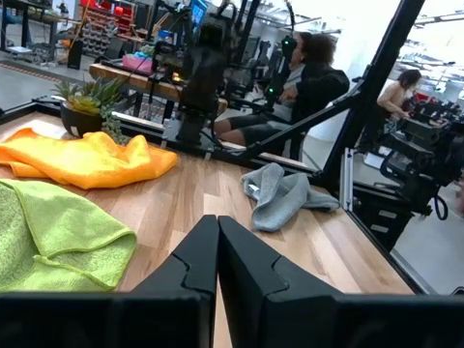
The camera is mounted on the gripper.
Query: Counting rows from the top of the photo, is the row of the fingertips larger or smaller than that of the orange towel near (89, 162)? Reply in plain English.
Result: The row number is larger for the fingertips.
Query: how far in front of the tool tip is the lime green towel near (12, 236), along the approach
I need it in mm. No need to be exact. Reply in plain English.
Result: The approach depth from the fingertips to the lime green towel near (12, 236) is about 177 mm.
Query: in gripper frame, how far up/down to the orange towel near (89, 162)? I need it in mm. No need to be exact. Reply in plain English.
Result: The up/down move of the end effector in its own frame that lines it up with the orange towel near (89, 162) is 95 mm down.
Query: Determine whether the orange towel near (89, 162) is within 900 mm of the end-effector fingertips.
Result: yes
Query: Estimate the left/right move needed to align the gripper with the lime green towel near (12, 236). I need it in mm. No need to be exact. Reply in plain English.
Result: The off-center distance of the lime green towel near (12, 236) from the gripper centerline is 193 mm left.
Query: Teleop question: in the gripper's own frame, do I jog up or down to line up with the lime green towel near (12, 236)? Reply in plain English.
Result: In the tool frame, pointing straight at the lime green towel near (12, 236) requires the gripper to move down.
